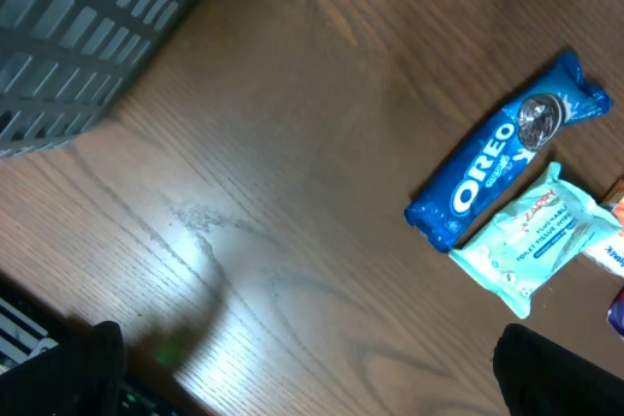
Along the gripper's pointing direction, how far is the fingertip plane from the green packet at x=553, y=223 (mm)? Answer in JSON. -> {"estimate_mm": 213}
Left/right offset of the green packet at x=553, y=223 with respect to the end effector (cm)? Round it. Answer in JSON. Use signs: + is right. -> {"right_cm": 21}
